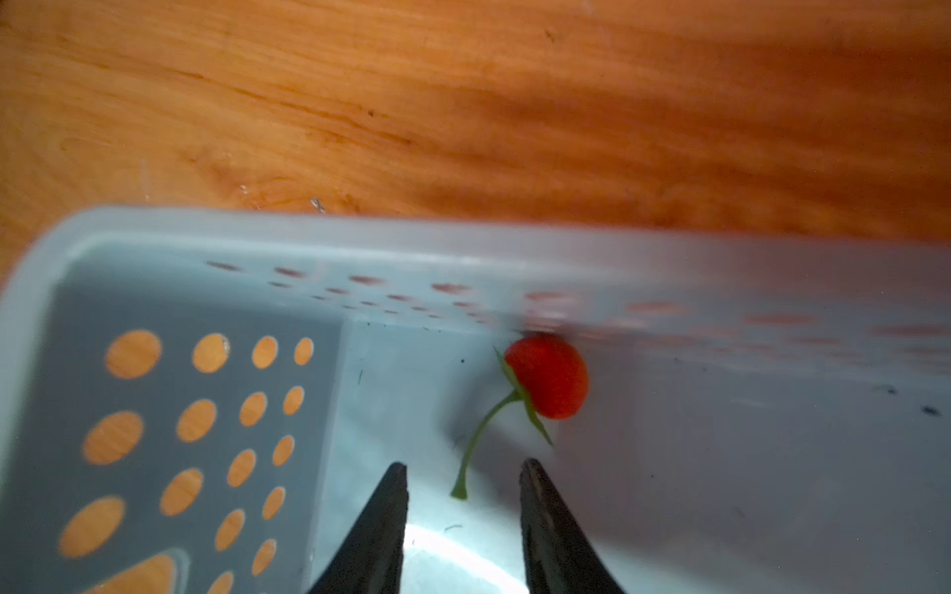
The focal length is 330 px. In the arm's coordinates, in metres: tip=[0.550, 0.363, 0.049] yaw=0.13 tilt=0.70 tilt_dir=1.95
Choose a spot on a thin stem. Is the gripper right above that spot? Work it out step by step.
Thin stem: pixel (483, 432)
Going straight down, the gripper lands at: (481, 462)
Error right in the image ≈ 0.000 m
Error up in the image ≈ 0.009 m
Image right, in the arm's axes = (cos(yaw), sin(yaw)) = (cos(0.13), sin(0.13)) = (0.992, 0.130)
Image up, in the arm's axes = (-sin(yaw), cos(yaw)) = (-0.130, 0.992)
Move = error right × image right + error up × image up = 0.000 × (0.992, 0.130) + 0.009 × (-0.130, 0.992) = (-0.001, 0.009) m
Goal = tip + move = (0.550, 0.363) + (-0.001, 0.009) = (0.549, 0.372) m
Length of the move = √((-0.001)² + 0.009²) = 0.009 m
Lined up (within 0.02 m)? 0.009 < 0.02, so yes
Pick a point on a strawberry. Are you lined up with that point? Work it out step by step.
Strawberry: pixel (550, 377)
Going straight down, the gripper lands at: (481, 462)
Error right in the image ≈ 0.024 m
Error up in the image ≈ 0.027 m
Image right, in the arm's axes = (cos(yaw), sin(yaw)) = (cos(0.13), sin(0.13)) = (0.992, 0.130)
Image up, in the arm's axes = (-sin(yaw), cos(yaw)) = (-0.130, 0.992)
Move = error right × image right + error up × image up = 0.024 × (0.992, 0.130) + 0.027 × (-0.130, 0.992) = (0.020, 0.030) m
Goal = tip + move = (0.550, 0.363) + (0.020, 0.030) = (0.570, 0.393) m
Length of the move = √(0.020² + 0.030²) = 0.036 m
Lined up (within 0.02 m)? 0.036 ≥ 0.02, so no
